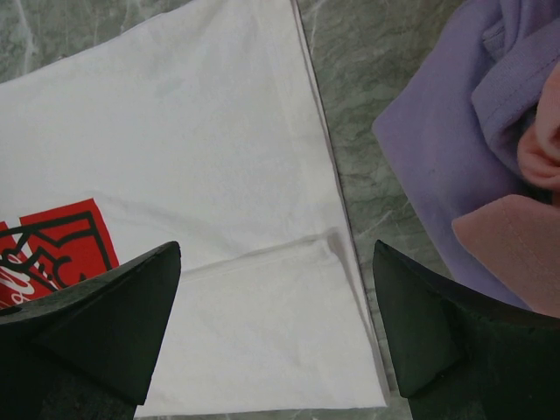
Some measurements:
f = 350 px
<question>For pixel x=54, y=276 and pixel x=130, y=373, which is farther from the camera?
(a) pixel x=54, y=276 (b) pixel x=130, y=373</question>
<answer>a</answer>
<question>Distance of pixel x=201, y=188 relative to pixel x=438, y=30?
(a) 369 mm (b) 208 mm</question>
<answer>b</answer>
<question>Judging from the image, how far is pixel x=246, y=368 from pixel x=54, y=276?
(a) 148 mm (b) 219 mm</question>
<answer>b</answer>
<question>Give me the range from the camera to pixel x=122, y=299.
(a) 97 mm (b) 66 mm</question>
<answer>a</answer>
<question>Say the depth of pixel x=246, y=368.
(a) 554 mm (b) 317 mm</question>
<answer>b</answer>
